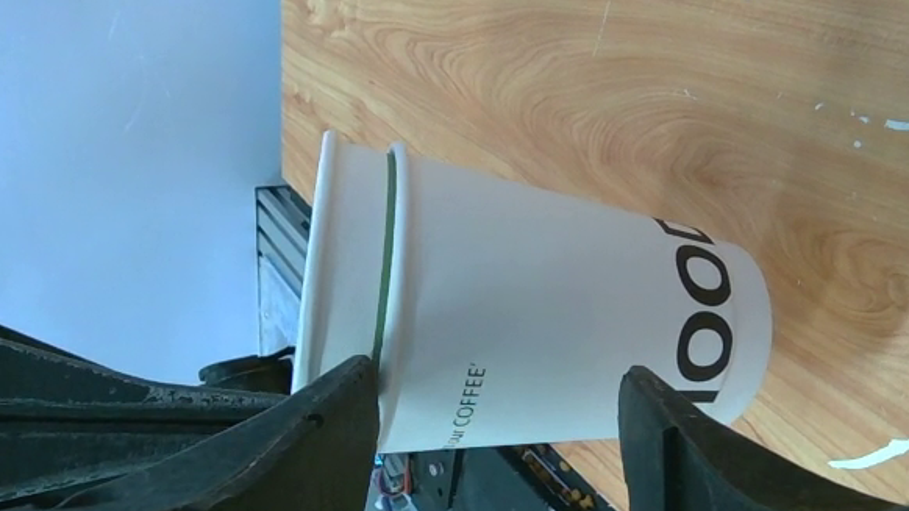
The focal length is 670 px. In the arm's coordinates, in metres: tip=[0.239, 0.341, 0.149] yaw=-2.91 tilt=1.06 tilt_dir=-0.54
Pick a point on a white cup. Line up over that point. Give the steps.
White cup: at (509, 289)
Going straight down, the gripper lands at: (594, 345)
Offset right in the picture ≈ -0.009 m
Offset up in the picture ≈ 0.015 m
Picture right, in the arm's axes = (cos(yaw), sin(yaw)) = (cos(-2.91), sin(-2.91)) = (-0.973, -0.230)
Picture up, in the arm's axes = (-sin(yaw), cos(yaw)) = (0.230, -0.973)
Move = offset right × picture right + offset up × picture up = -0.009 × (-0.973, -0.230) + 0.015 × (0.230, -0.973) = (0.012, -0.013) m
Target = tip + move = (0.239, 0.341) + (0.012, -0.013) = (0.251, 0.328) m
Distance to move = √(0.012² + (-0.013)²) = 0.018 m
Lined up already (within 0.02 m)? 0.018 < 0.02, so yes
